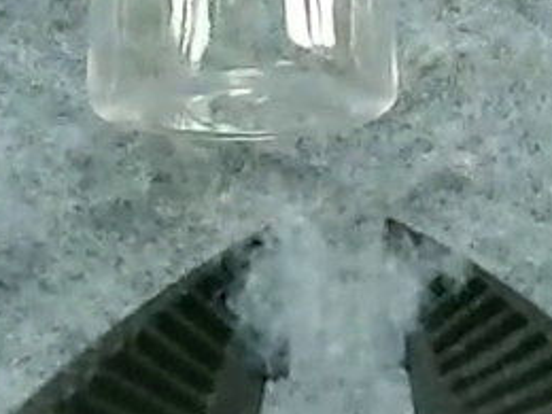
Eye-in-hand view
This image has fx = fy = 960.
camera range to pixel (13, 389) - 0.146m
est. distance pixel (41, 153) to pixel (410, 98) - 0.058m
distance from camera to pixel (45, 192) - 0.149m
pixel (410, 98) camera distance - 0.152m
pixel (502, 145) z-depth - 0.151m
